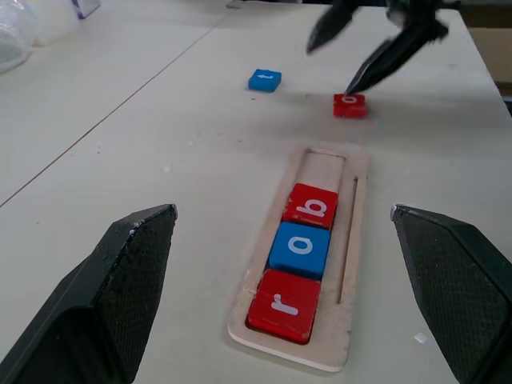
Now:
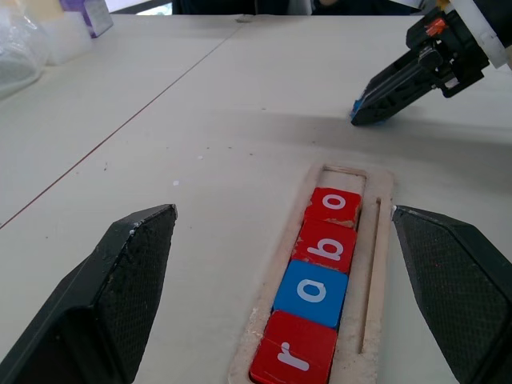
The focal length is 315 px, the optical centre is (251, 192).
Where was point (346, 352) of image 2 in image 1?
[327, 303]
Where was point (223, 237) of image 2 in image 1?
[219, 210]
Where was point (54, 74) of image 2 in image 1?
[42, 56]
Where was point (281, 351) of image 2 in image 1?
[274, 301]
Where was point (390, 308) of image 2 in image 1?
[364, 268]
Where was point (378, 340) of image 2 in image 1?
[353, 292]
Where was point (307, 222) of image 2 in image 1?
[294, 197]
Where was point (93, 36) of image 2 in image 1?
[80, 17]
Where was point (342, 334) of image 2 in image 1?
[324, 289]
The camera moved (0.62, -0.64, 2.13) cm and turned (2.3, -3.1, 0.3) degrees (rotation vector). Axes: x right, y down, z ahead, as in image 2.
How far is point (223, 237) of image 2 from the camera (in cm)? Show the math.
Same point in image 1: (219, 210)
Lens distortion: small
Corrected for the turn = (219, 210) rotated by (-2.3, 3.1, -0.3) degrees = (236, 223)
Parallax in y = 223 - 237 = -14 px
Pixels from centre = 223 - 192 = 31 px
Depth = (focal length · move down - pixels from centre · move ahead) / parallax = (315 · (-0.64) - 31 · 2.13) / (-14) = (-201.6 - 66.03) / (-14) = -267.63 / (-14) = 19.1 cm
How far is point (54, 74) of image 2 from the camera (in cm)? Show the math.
Same point in image 1: (42, 56)
Lens distortion: small
Corrected for the turn = (42, 56) rotated by (-2.3, 3.1, -0.3) degrees = (68, 76)
Parallax in x = 68 - 54 = 14 px
Pixels from centre = 68 - 251 = -183 px
Depth = (focal length · move right - pixels from centre · move ahead) / parallax = (315 · 0.62 - (-183) · 2.13) / 14 = (195.3 - (-389.79)) / 14 = 585.09 / 14 = 41.8 cm
